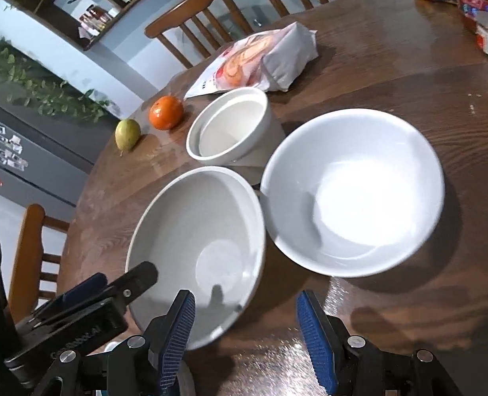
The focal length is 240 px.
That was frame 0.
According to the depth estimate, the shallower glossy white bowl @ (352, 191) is 18cm from the camera.
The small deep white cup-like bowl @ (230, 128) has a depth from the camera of 24cm.
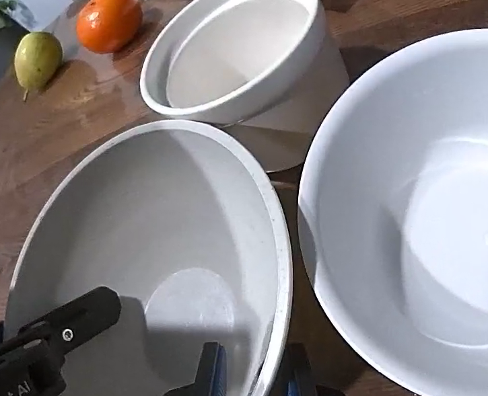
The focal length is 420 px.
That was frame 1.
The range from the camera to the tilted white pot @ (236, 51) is 19cm.
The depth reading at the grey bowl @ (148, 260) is 19cm.
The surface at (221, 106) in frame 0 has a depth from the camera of 24cm.
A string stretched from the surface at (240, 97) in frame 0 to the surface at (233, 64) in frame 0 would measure 10cm.
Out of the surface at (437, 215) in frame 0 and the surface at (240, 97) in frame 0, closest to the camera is the surface at (437, 215) in frame 0.
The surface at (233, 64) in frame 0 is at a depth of 29cm.
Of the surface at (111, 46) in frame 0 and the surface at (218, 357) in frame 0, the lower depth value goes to the surface at (218, 357) in frame 0.
